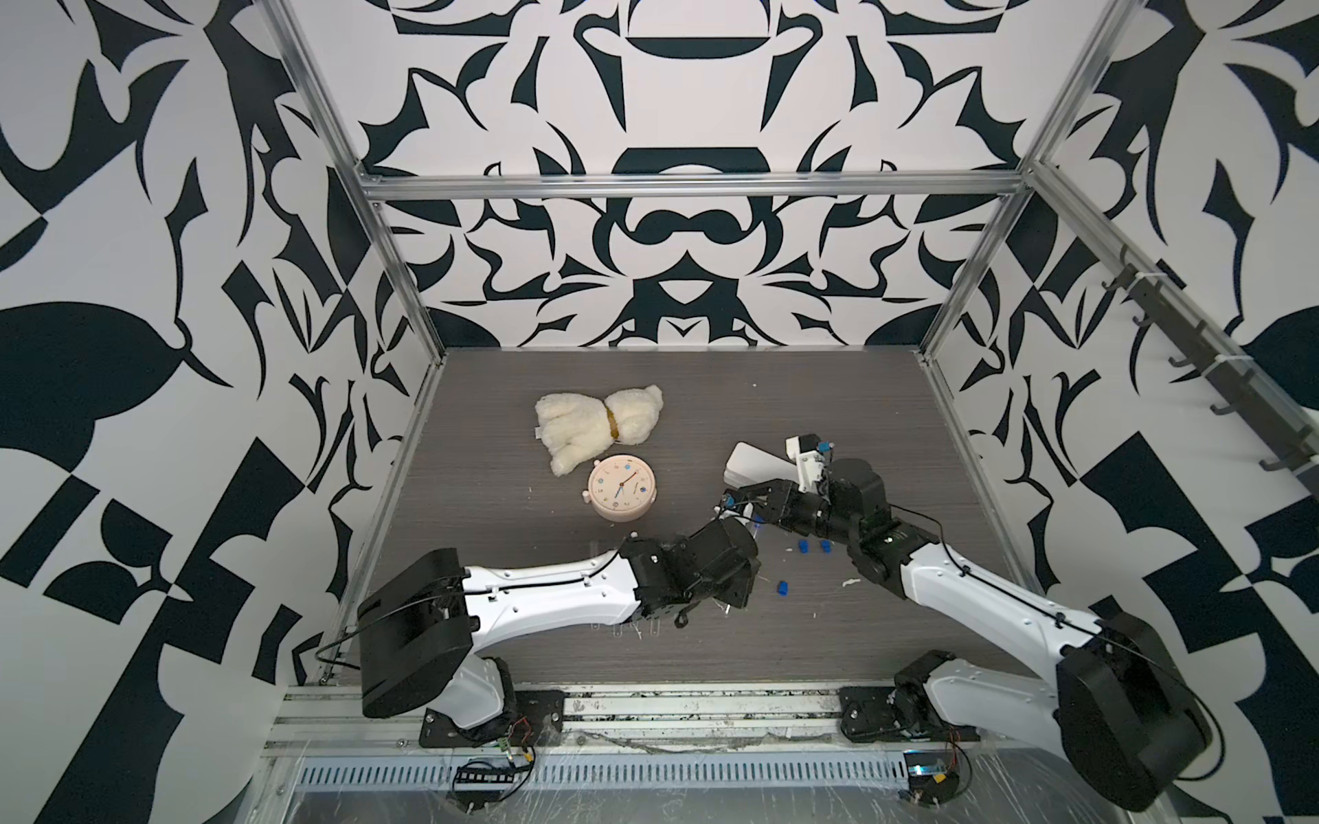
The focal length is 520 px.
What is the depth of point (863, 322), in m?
1.223
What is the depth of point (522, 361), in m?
1.249
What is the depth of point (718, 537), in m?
0.587
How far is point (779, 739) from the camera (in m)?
0.740
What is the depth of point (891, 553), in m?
0.614
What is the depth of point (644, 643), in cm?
82.9
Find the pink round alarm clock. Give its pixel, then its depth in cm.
(622, 487), 96.7 cm
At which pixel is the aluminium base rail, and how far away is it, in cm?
(775, 723), 75.6 cm
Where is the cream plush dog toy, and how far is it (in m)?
(573, 428), 0.964 m
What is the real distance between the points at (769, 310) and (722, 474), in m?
0.427
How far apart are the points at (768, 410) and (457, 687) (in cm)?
79.1
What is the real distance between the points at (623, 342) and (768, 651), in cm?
74.4
